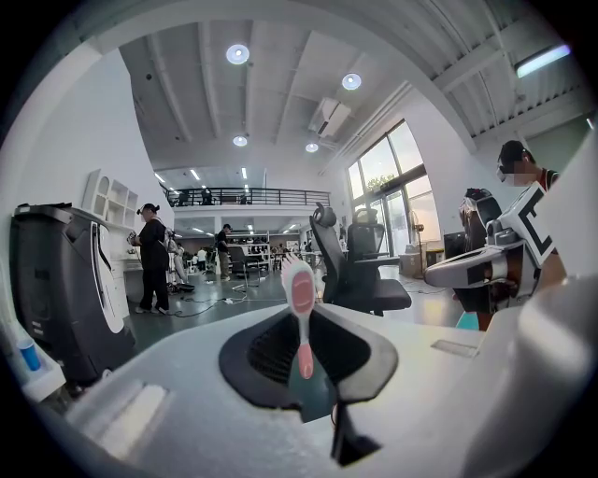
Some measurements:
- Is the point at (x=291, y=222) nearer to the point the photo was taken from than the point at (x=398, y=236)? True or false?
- false
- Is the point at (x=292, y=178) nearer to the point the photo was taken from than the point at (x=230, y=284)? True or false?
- false
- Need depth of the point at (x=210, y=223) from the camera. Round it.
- Somewhere near 5.4 meters.
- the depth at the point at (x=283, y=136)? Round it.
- Its depth is about 5.2 meters.
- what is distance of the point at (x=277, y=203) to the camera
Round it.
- 5.7 meters or so.
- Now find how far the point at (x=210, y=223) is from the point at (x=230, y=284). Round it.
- Roughly 3.5 meters in a straight line.
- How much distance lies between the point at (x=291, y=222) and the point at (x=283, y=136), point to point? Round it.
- Roughly 3.8 meters in a straight line.
